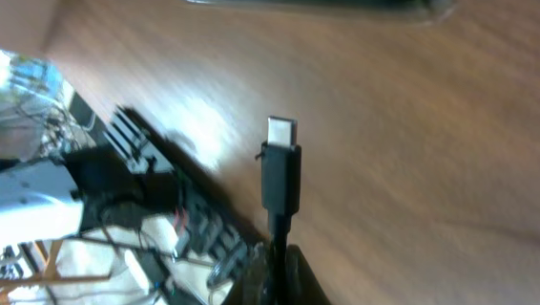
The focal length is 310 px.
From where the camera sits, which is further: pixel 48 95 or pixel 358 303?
pixel 48 95

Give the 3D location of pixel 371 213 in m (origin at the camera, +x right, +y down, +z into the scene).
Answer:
(0.109, 0.065, 0.328)

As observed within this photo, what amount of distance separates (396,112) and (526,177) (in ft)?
0.410

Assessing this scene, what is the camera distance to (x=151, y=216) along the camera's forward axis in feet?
1.284

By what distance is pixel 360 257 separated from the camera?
13.15 inches

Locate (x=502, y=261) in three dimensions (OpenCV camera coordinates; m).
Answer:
(0.207, 0.097, 0.267)

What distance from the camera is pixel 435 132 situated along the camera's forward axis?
0.973ft

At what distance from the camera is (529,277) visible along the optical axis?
257 millimetres

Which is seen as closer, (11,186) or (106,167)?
(11,186)

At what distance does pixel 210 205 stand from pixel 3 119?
7.754 feet

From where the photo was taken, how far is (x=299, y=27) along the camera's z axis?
0.378 m

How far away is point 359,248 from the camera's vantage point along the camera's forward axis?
1.098 feet

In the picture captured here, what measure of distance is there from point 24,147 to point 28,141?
2.39 inches

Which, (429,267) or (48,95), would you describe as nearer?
(429,267)

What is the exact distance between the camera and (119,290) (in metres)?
1.766

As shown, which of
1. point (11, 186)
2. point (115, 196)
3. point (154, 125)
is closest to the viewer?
point (11, 186)

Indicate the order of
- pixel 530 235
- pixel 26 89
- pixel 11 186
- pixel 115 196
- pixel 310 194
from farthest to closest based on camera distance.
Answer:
pixel 26 89 → pixel 310 194 → pixel 115 196 → pixel 11 186 → pixel 530 235

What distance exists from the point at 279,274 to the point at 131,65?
558 mm

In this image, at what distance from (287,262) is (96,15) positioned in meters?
0.703

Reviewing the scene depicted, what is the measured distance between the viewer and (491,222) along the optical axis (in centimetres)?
27.1

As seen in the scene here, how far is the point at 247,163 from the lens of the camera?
0.415 metres

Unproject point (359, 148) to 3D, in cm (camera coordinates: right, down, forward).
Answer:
(9.8, -0.4, 33.7)

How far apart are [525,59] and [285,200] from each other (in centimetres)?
29.3
